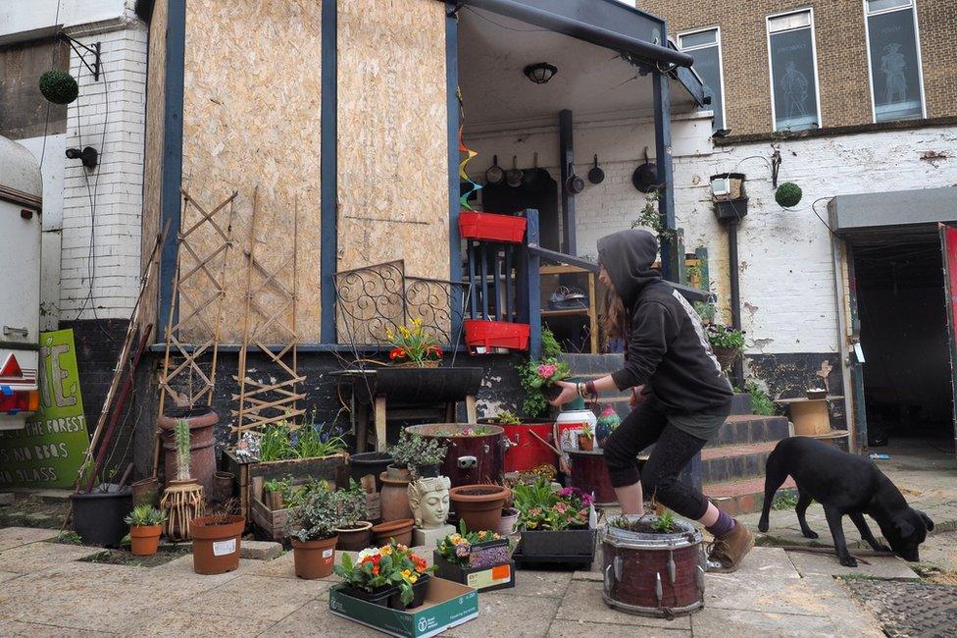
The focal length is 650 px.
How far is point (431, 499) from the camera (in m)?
3.93
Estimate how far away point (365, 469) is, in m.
4.48
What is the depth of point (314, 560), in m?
3.40
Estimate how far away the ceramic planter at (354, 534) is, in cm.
389.8
